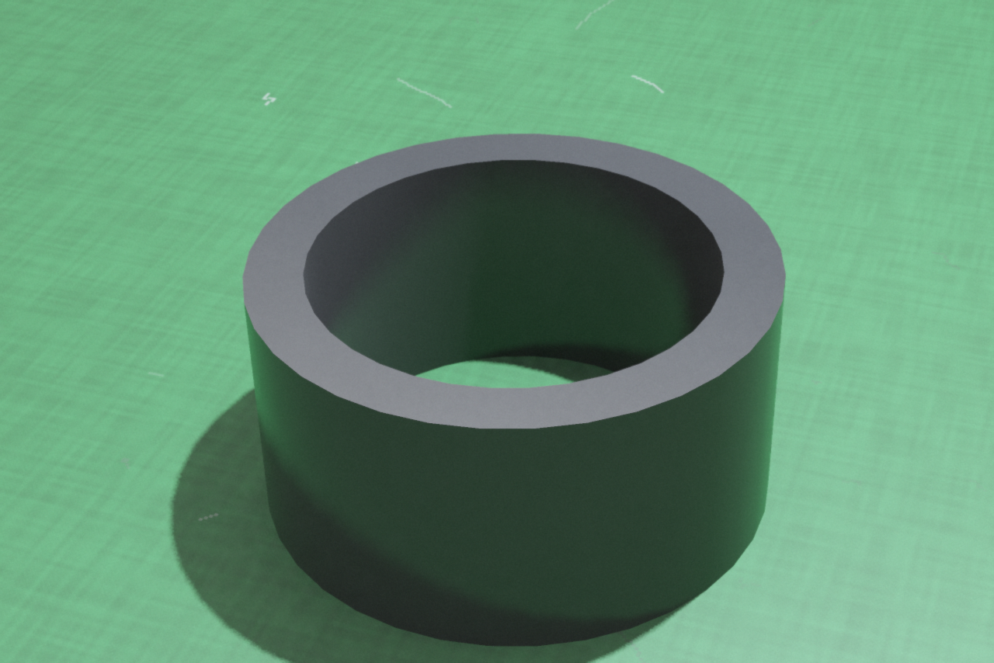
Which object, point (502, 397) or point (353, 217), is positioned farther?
point (353, 217)

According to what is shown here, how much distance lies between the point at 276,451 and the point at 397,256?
5.7cm

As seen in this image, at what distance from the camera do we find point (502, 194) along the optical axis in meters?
0.361

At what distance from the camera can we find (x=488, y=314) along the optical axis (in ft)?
1.237

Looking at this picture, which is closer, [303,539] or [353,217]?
[303,539]

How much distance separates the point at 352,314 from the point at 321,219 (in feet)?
0.081

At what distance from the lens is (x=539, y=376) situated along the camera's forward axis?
14.87 inches

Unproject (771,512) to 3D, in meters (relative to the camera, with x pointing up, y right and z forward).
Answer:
(-0.034, 0.052, 0.341)

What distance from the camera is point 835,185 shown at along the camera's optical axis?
1.443ft

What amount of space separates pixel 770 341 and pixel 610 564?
0.047 metres

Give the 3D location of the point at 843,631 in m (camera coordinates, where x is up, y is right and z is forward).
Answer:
(-0.052, 0.061, 0.314)

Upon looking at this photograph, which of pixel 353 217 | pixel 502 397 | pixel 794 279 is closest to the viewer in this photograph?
pixel 502 397

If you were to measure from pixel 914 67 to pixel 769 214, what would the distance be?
0.090 metres

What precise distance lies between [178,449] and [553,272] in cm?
8.4

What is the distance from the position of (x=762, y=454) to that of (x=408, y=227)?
0.085 meters

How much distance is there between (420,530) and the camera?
301 millimetres

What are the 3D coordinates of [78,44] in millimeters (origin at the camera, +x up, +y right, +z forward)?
(82, -120, 514)

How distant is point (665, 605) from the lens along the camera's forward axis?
31.7 cm

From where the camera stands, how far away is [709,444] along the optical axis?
303 millimetres

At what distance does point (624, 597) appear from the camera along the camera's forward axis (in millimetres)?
311

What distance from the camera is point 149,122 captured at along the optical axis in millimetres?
475

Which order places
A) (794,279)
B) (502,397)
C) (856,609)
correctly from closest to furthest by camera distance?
(502,397) → (856,609) → (794,279)
